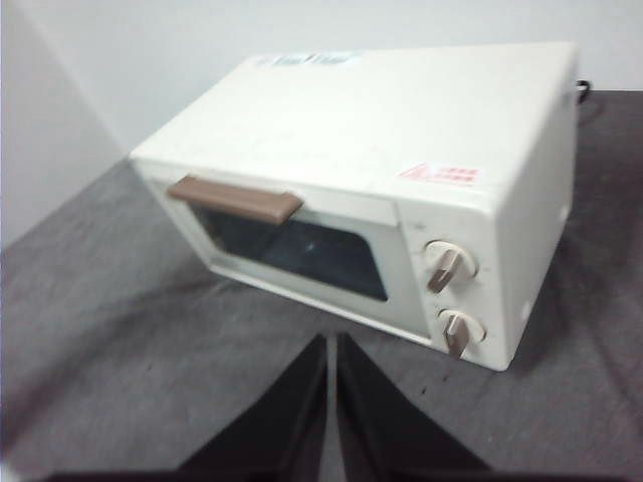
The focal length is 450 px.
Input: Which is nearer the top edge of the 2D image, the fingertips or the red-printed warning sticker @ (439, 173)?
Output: The red-printed warning sticker @ (439, 173).
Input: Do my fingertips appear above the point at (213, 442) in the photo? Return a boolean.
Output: True.
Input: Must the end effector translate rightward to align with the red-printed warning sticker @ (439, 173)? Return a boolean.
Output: True
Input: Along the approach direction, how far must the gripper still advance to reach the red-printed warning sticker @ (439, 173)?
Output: About 17.6 cm.
